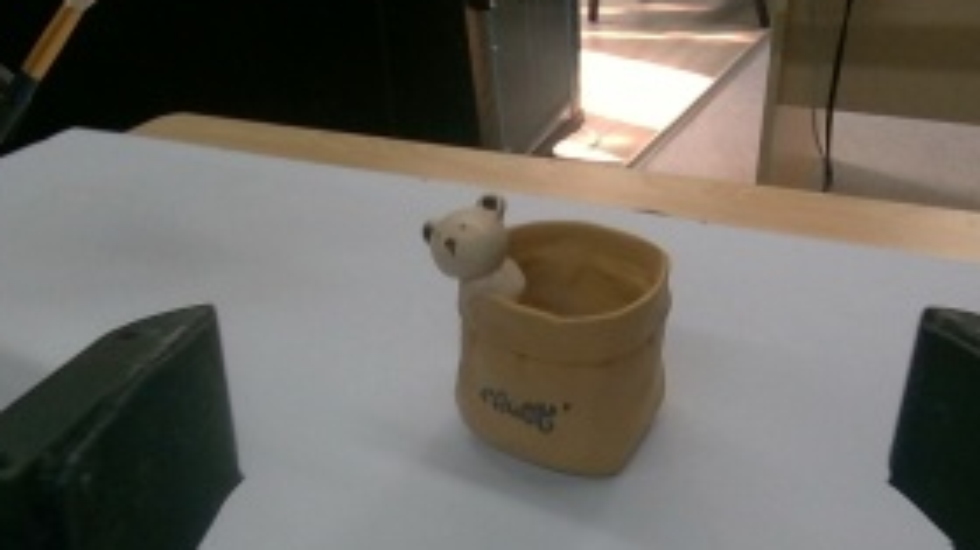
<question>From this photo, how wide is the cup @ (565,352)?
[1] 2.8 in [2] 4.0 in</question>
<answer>1</answer>
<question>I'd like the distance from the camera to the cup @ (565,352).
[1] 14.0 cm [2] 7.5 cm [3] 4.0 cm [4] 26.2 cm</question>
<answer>4</answer>
